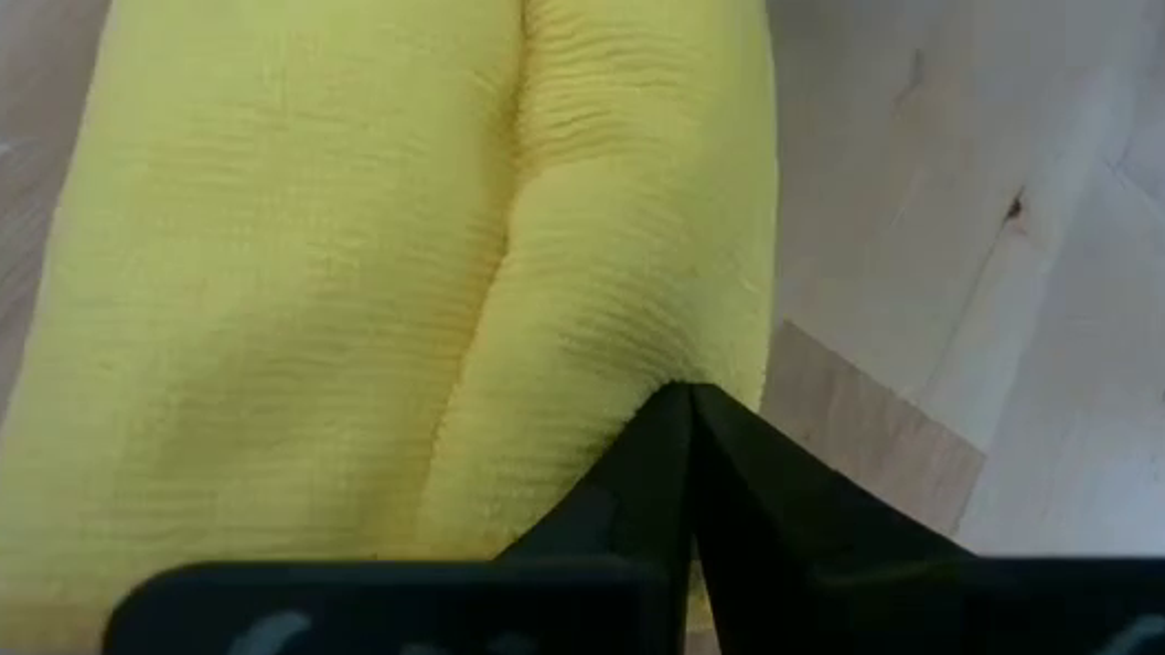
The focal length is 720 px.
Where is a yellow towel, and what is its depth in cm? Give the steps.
Location: (413, 230)
Opposite edges: (47, 267), (771, 267)
Apparent size = 771 − 47 = 724 px
True size ≈ 9.8 cm
Depth = focal length × true size / apparent size = 720 × 9.8 / 724 = 9.7 cm
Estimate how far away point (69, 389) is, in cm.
8.6
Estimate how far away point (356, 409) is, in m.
0.09
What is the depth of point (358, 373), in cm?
9.4
